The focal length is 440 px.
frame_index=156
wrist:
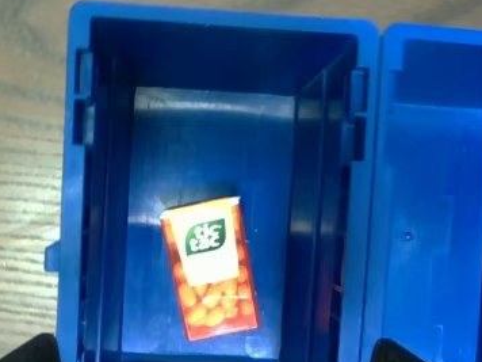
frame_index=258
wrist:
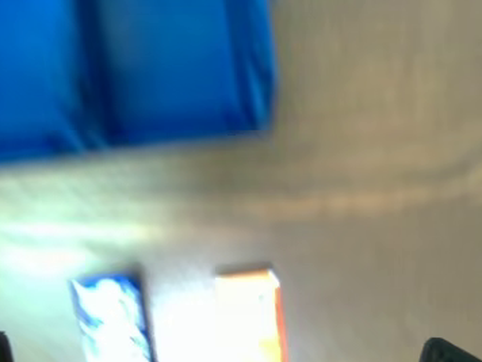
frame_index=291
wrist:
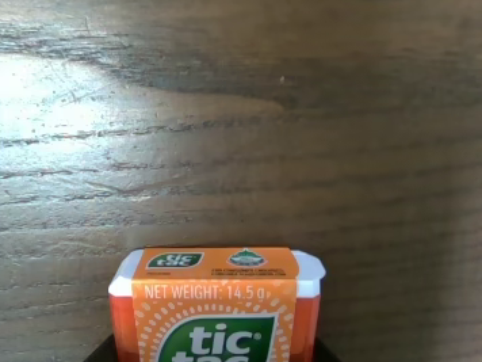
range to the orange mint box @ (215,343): 0.073 metres
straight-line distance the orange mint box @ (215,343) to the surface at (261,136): 0.041 metres
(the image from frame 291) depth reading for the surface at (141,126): 0.086 metres
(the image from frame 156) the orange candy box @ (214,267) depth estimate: 0.192 metres
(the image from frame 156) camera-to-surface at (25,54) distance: 0.213 metres
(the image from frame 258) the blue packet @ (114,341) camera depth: 0.259 metres
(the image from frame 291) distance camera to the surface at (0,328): 0.089 metres
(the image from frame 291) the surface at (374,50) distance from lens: 0.090 metres
